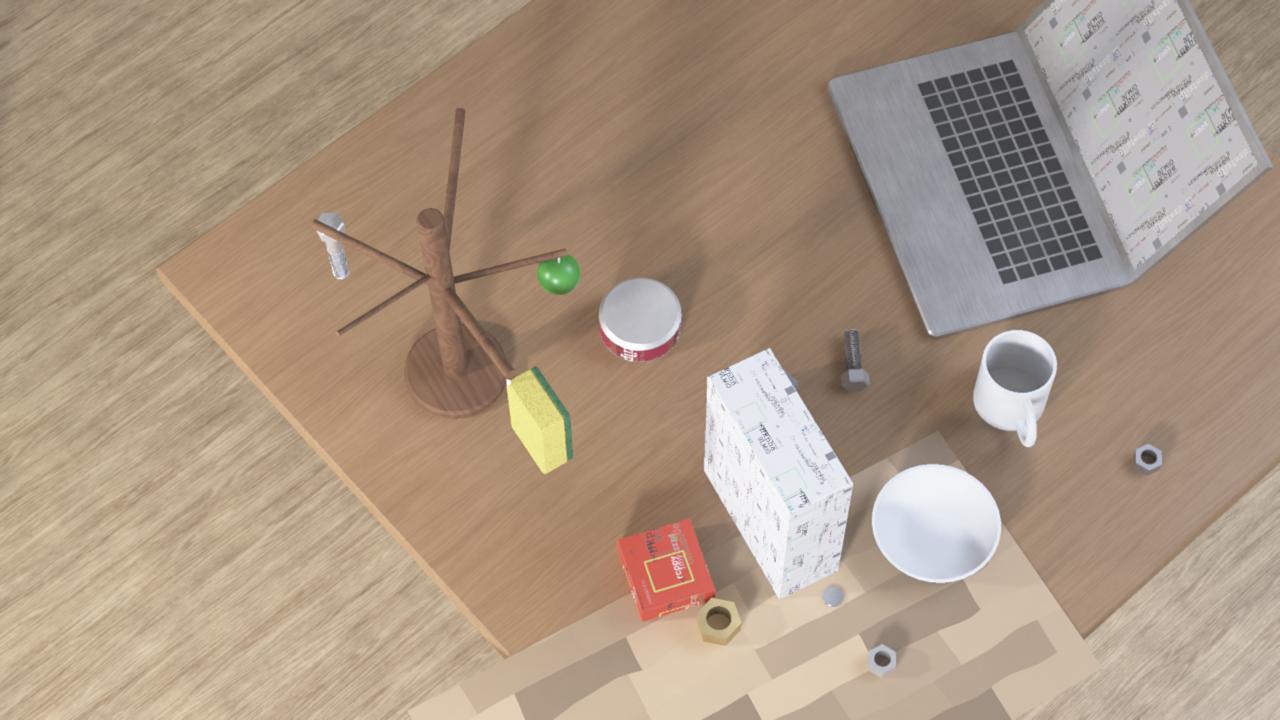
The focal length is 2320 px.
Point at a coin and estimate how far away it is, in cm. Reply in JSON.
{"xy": [833, 596], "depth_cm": 227.6}
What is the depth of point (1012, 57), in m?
2.56
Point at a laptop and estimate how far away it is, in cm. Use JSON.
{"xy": [1048, 157], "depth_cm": 249.8}
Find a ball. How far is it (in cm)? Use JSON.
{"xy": [559, 275], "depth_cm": 224.2}
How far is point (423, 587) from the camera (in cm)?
308.3
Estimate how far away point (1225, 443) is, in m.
2.35
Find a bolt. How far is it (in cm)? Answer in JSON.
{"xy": [853, 364], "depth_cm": 237.6}
